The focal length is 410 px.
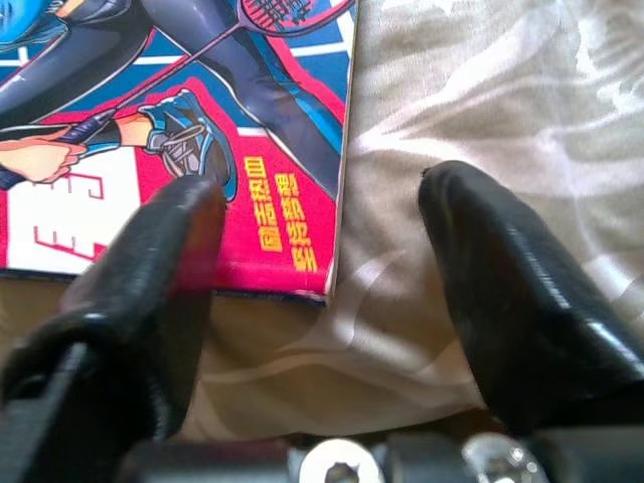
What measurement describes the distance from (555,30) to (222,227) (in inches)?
4.67

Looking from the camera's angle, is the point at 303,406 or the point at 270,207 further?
the point at 303,406

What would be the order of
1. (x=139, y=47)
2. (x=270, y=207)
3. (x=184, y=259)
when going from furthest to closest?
(x=139, y=47) > (x=270, y=207) > (x=184, y=259)

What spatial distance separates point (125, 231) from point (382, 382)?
9.1cm

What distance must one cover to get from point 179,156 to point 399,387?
0.321ft

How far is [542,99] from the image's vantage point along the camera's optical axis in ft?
0.391

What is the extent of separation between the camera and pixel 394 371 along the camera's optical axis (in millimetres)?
123

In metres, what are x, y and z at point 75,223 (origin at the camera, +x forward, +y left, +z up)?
(0.115, 0.070, 0.004)

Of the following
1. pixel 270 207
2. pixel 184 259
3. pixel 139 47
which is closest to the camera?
pixel 184 259

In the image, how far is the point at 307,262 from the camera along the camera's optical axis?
0.104 meters

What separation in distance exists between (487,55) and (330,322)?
3.76 inches

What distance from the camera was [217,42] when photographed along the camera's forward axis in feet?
0.413

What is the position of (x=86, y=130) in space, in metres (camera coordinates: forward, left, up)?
(0.124, 0.073, 0.033)

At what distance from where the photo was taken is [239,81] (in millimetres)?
122

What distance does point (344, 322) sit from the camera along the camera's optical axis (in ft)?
0.390

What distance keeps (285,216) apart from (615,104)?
102 millimetres

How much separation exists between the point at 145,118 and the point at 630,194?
0.474 ft

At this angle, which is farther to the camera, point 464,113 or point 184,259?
point 464,113

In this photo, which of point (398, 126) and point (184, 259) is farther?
point (398, 126)

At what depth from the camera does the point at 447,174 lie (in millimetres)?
98

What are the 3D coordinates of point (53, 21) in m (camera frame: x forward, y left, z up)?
(0.138, 0.092, 0.075)

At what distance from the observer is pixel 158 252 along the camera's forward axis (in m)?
0.063

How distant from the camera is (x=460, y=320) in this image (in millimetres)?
91
